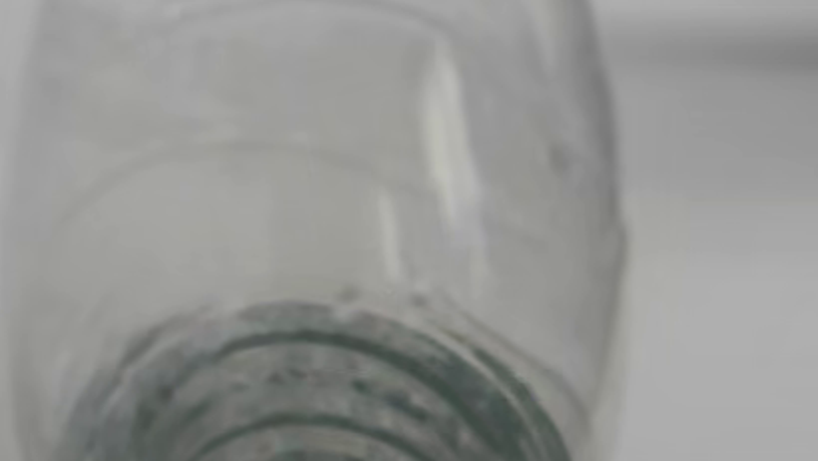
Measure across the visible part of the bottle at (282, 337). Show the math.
Physical size ~ 15.3 cm
Endpoints: (10, 337), (611, 337)
Apparent size = 611 - 10 = 601 px
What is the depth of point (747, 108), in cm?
34.5
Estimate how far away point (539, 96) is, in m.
0.367
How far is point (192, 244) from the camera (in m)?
0.285
